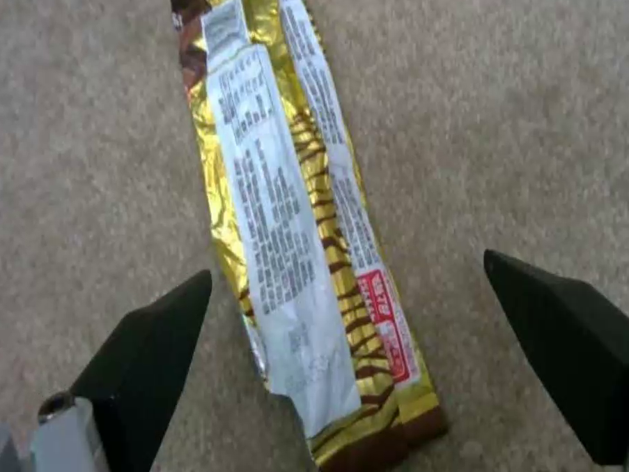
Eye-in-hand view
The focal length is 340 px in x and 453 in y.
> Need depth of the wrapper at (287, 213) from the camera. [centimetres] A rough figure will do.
14 cm
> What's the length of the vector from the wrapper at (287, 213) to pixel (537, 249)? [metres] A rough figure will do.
0.11 m
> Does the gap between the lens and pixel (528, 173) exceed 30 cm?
no
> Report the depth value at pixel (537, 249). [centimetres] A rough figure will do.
14 cm
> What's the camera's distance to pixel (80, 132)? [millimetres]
181 mm
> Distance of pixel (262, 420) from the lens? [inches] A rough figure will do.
5 in
